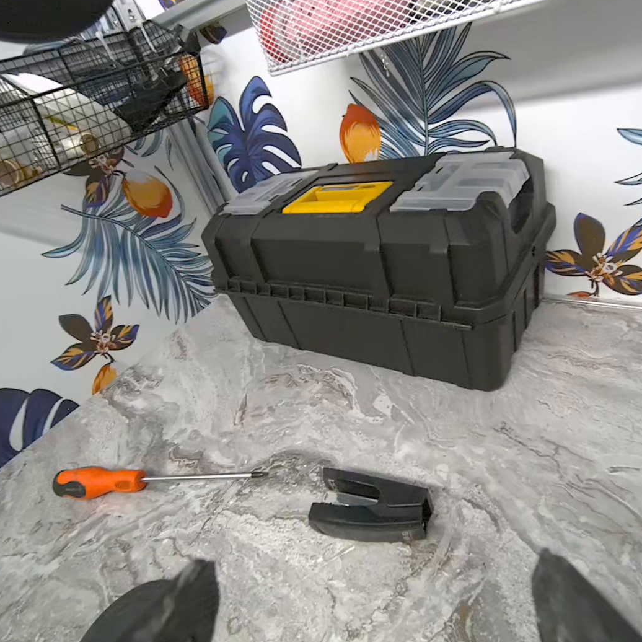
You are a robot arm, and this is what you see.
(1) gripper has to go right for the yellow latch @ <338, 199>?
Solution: no
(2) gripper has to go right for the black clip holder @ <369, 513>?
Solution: no
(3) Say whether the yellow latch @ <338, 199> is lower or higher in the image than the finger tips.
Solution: higher
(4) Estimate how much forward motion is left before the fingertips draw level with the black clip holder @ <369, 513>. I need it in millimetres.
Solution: approximately 187 millimetres
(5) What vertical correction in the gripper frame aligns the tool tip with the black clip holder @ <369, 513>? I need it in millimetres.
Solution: 181 millimetres down
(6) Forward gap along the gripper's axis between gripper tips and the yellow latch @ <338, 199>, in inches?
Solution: approximately 16.9 inches
